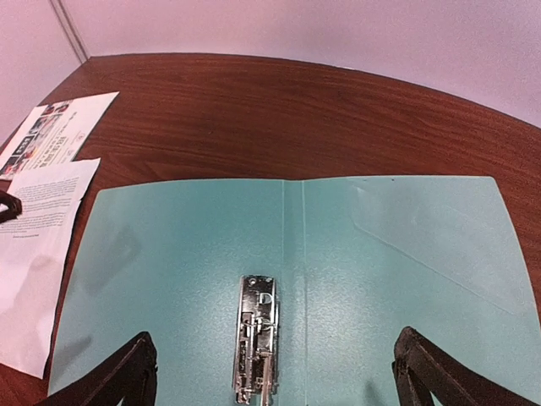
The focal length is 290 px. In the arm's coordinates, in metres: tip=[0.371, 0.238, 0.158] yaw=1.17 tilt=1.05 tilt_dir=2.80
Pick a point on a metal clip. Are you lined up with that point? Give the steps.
Metal clip: pixel (256, 357)
Where the gripper would land if it went straight down: (292, 365)
Offset right in the picture ≈ -0.027 m
Offset up in the picture ≈ 0.007 m
Picture right, in the arm's axes = (cos(yaw), sin(yaw)) = (cos(1.17), sin(1.17)) = (0.390, 0.921)
Picture up, in the arm's axes = (-sin(yaw), cos(yaw)) = (-0.921, 0.390)
Move = offset right * picture right + offset up * picture up = -0.027 * (0.390, 0.921) + 0.007 * (-0.921, 0.390) = (-0.017, -0.022) m
Goal = tip + move = (0.371, 0.238) + (-0.017, -0.022) = (0.354, 0.216) m
Distance to move = sqrt((-0.017)^2 + (-0.022)^2) = 0.028 m
Lined up (within 0.02 m)? 0.028 >= 0.02, so no
